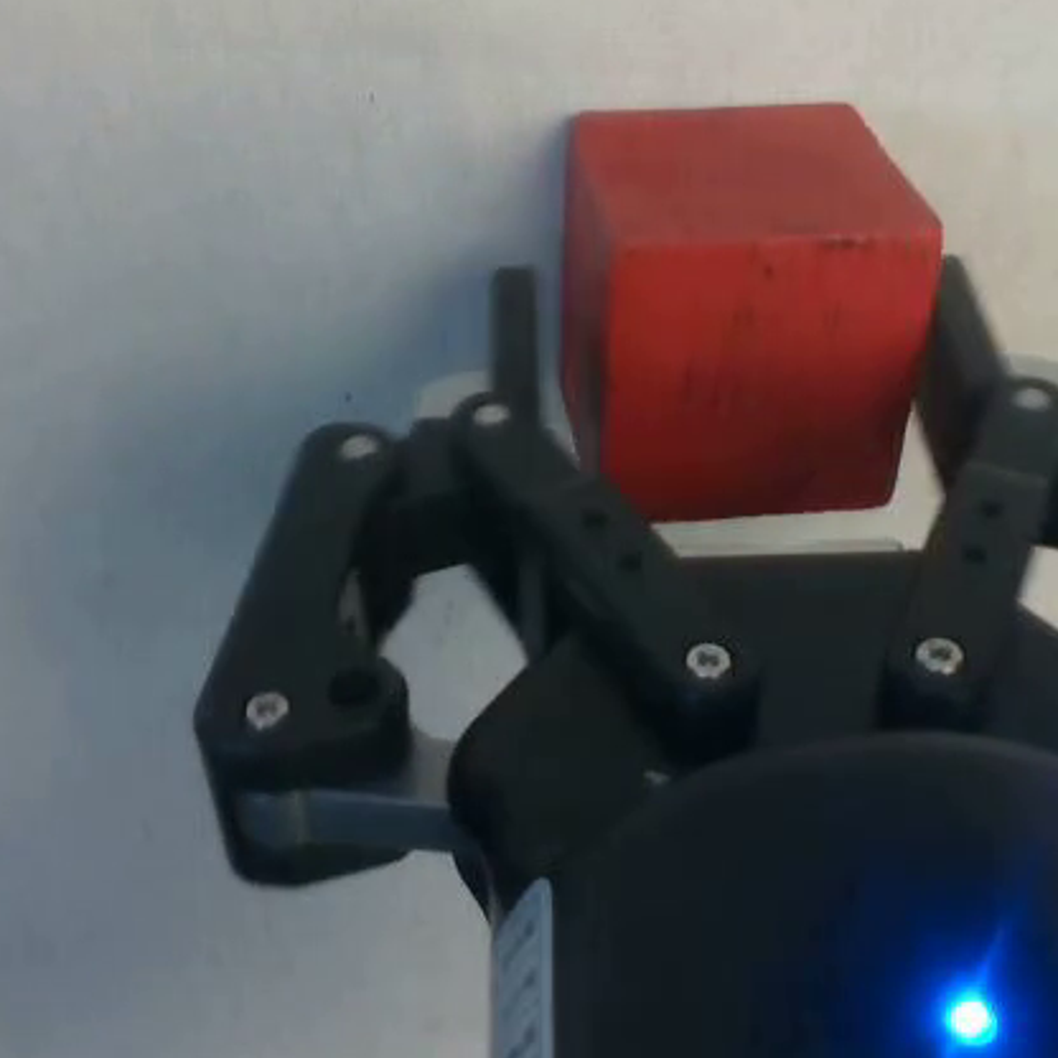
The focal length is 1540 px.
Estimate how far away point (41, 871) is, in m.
0.34
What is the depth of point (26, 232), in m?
0.26
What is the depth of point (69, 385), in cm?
27.6
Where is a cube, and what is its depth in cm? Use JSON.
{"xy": [743, 311], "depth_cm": 21.5}
